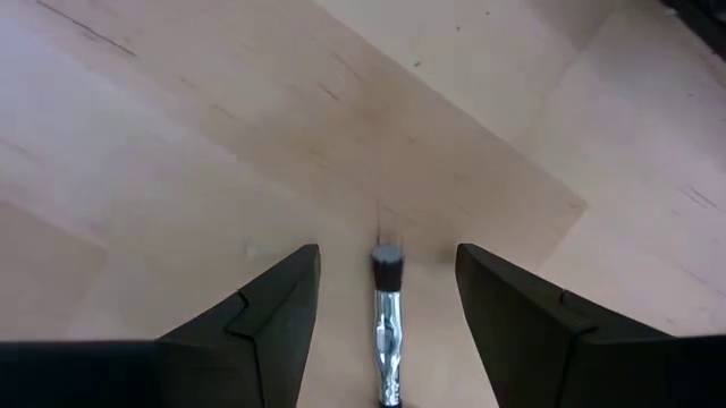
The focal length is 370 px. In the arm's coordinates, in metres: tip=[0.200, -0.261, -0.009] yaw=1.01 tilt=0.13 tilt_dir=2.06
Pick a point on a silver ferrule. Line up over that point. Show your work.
Silver ferrule: at (389, 329)
Spot straight below the gripper: (394, 256)
Offset right in the picture ≈ 0.000 m
Offset up in the picture ≈ -0.026 m
Picture right, in the arm's axes = (cos(yaw), sin(yaw)) = (cos(1.01), sin(1.01)) = (0.532, 0.847)
Picture up, in the arm's axes = (-sin(yaw), cos(yaw)) = (-0.847, 0.532)
Move = offset right × picture right + offset up × picture up = 0.000 × (0.532, 0.847) + (-0.026) × (-0.847, 0.532) = (0.022, -0.014) m
Target = tip + move = (0.200, -0.261) + (0.022, -0.014) = (0.222, -0.275) m
Length of the move = √(0.022² + (-0.014)²) = 0.026 m
Lined up before the move (within 0.02 m)? 0.026 ≥ 0.02, so no
